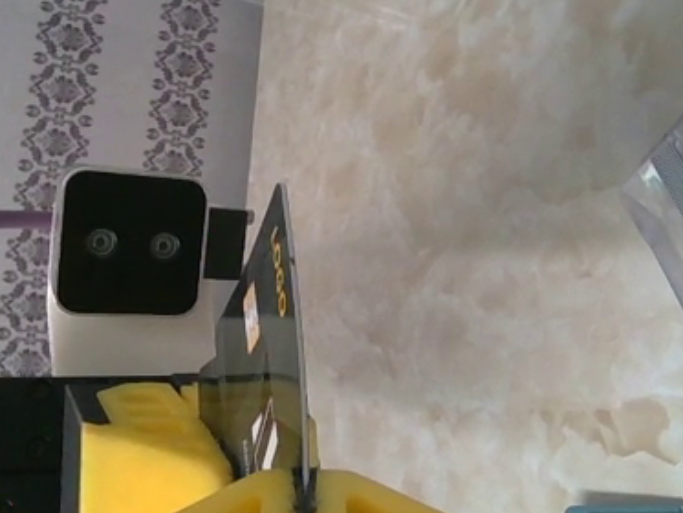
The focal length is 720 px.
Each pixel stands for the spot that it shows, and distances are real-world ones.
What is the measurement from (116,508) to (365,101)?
1.595ft

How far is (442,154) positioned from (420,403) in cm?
16.5

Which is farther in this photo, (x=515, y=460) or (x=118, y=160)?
(x=118, y=160)

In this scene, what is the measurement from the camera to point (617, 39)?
36.4 centimetres

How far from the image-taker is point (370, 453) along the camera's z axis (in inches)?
20.51

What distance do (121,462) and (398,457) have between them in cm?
37.3

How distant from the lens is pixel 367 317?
54.7 cm

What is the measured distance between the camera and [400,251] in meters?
0.516

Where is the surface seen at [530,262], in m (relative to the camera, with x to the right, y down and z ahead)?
(0.104, 0.003, 0.403)

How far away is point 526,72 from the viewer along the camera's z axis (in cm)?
42.1

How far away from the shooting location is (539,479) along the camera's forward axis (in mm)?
380

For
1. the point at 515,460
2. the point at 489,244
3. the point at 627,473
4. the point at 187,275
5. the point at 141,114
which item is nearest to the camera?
the point at 187,275

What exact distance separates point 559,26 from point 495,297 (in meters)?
0.156

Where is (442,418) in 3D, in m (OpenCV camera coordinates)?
(0.062, 0.101, 0.455)

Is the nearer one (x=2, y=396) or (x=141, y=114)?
(x=2, y=396)

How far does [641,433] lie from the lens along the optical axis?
33.0 cm

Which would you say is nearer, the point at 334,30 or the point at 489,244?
the point at 489,244

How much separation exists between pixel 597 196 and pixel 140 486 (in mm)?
292

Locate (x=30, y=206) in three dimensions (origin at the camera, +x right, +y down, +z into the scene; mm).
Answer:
(-332, -54, 749)

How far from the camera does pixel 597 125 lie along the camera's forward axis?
0.370m

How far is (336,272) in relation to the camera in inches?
23.59

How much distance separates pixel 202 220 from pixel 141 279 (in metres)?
0.025

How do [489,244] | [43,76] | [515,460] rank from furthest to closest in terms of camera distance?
[43,76]
[489,244]
[515,460]
